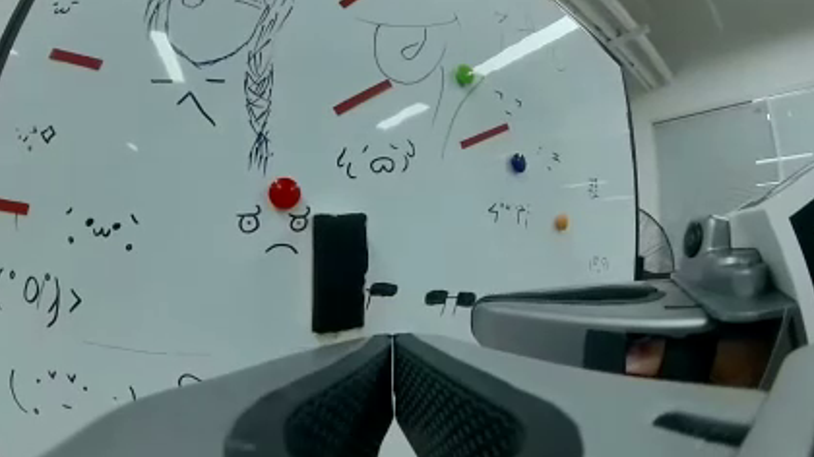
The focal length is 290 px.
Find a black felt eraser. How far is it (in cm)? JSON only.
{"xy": [338, 304], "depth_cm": 28.0}
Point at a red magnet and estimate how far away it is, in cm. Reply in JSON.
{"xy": [281, 194], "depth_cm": 25.9}
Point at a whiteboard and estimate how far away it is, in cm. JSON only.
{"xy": [243, 18], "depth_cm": 26.0}
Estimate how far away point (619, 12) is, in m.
1.475
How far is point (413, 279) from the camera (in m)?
0.324
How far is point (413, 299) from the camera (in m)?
0.321
